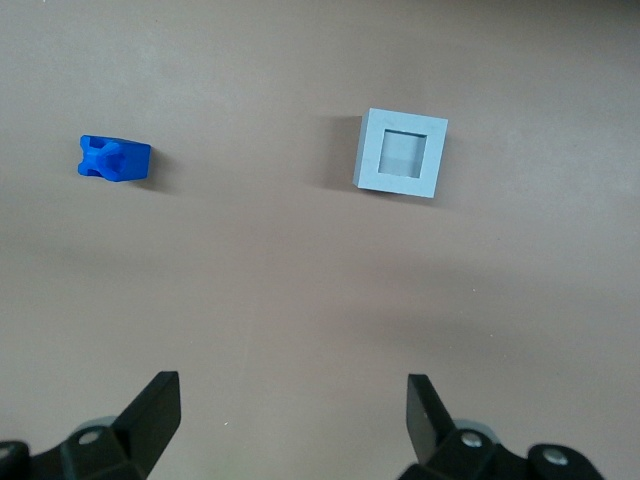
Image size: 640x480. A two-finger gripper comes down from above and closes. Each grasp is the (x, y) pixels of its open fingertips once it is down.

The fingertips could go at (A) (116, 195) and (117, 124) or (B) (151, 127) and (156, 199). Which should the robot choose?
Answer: A

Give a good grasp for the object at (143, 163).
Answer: [[108, 186], [113, 130]]

